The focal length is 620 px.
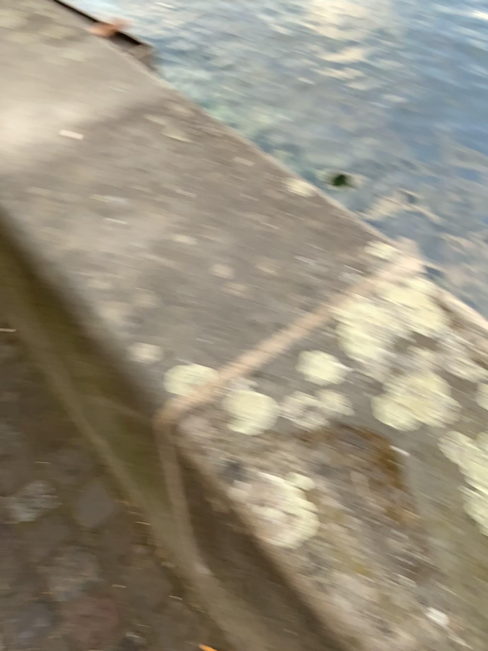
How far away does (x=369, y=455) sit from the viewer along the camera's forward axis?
69 cm

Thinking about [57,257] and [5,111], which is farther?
[5,111]

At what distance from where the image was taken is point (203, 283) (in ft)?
2.85

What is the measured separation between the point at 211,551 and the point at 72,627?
509mm

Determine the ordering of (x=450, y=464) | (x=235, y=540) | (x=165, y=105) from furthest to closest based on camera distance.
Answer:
1. (x=165, y=105)
2. (x=235, y=540)
3. (x=450, y=464)

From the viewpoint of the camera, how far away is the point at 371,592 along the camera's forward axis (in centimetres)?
59

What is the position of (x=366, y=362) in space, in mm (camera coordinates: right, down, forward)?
(151, 45, 773)

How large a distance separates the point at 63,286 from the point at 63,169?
0.91 feet

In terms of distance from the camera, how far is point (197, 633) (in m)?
1.21

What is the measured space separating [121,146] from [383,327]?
589mm

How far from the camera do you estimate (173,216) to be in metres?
0.97

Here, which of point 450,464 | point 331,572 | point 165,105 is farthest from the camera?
point 165,105

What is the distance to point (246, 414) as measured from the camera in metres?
0.73

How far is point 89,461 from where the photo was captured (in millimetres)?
1456

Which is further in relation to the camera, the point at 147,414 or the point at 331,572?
the point at 147,414

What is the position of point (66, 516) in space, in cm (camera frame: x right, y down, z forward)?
(-39, 42, 138)

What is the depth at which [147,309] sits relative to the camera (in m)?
0.84

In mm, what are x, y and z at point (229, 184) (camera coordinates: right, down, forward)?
(-24, -231, 1016)

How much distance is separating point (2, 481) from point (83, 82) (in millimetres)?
905

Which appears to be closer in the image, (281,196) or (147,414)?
(147,414)

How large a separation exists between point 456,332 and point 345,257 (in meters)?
0.19

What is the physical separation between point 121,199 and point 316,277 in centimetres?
35

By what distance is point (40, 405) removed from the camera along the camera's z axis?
1.57 m
